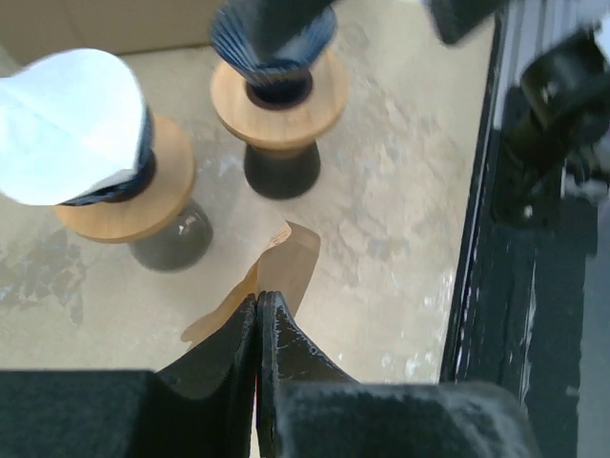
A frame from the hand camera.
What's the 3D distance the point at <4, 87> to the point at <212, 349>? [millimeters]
Best guess: 266 millimeters.
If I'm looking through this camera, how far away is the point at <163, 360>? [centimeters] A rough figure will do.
Approximately 40 centimeters.
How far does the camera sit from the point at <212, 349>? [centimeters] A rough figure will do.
I'd say 9 centimeters.
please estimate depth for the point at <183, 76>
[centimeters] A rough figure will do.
That's 55 centimeters.
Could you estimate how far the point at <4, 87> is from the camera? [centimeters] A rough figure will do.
The depth is 25 centimeters.
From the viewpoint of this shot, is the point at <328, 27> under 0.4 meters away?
Yep
